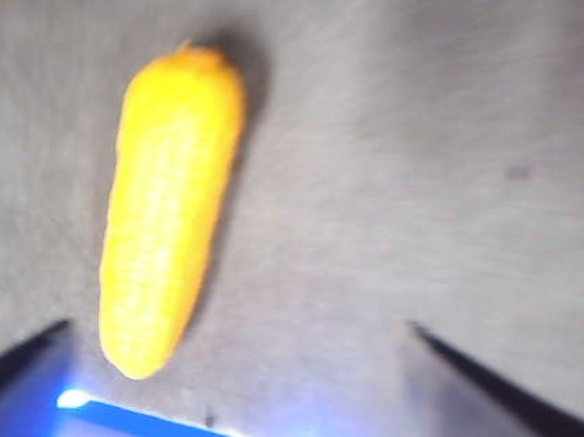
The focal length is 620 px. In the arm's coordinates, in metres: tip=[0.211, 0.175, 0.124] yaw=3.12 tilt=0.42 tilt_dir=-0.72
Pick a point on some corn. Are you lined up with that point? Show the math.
Corn: at (169, 211)
Going straight down, the gripper lands at: (342, 250)
Error right in the picture ~ -0.058 m
Error up in the picture ~ 0.017 m
Picture right, in the arm's axes = (cos(yaw), sin(yaw)) = (cos(3.12), sin(3.12)) = (-1.000, 0.022)
Picture up, in the arm's axes = (-sin(yaw), cos(yaw)) = (-0.022, -1.000)
Move = error right * picture right + error up * picture up = -0.058 * (-1.000, 0.022) + 0.017 * (-0.022, -1.000) = (0.058, -0.018) m
Target = tip + move = (0.211, 0.175) + (0.058, -0.018) = (0.269, 0.157) m
Length of the move = sqrt(0.058**2 + (-0.018)**2) = 0.061 m
Lined up (within 0.02 m)? 0.061 >= 0.02, so no
